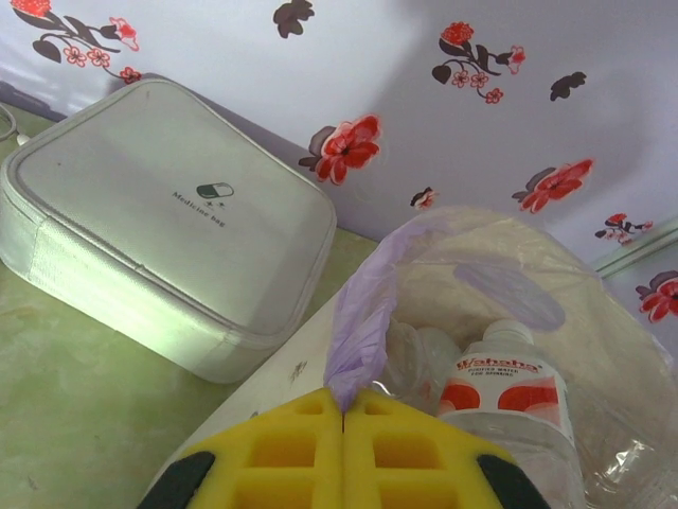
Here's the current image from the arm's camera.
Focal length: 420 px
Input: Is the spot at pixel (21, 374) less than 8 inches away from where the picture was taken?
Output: no
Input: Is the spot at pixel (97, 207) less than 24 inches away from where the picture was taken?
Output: yes
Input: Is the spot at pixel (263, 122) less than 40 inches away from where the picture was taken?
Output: yes
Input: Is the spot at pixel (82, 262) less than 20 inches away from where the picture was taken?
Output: yes
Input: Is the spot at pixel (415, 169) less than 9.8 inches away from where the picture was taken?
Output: no
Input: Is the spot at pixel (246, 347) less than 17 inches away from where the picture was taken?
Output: yes
